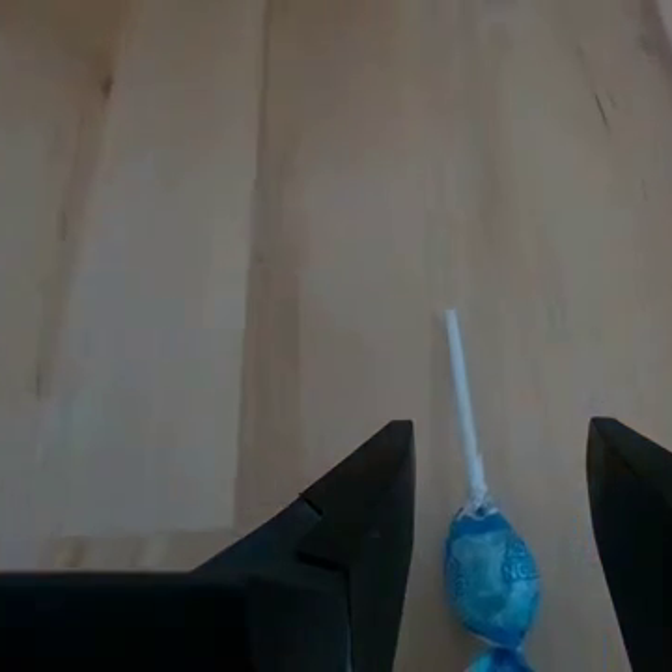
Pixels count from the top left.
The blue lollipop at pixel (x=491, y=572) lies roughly 0.031m from the fingertips.
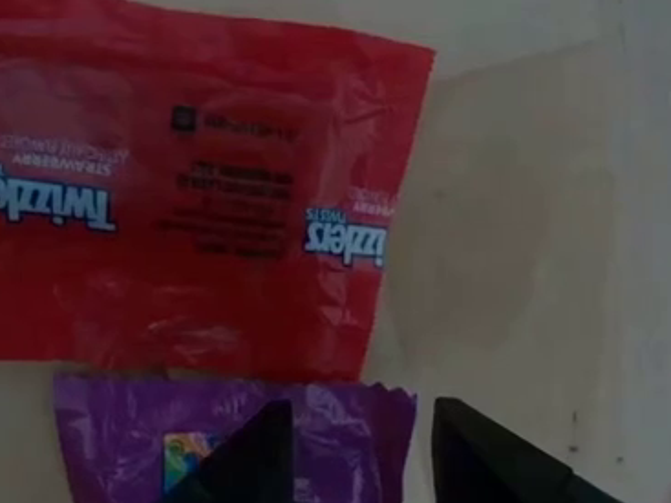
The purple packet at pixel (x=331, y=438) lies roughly 0.008m from the fingertips.
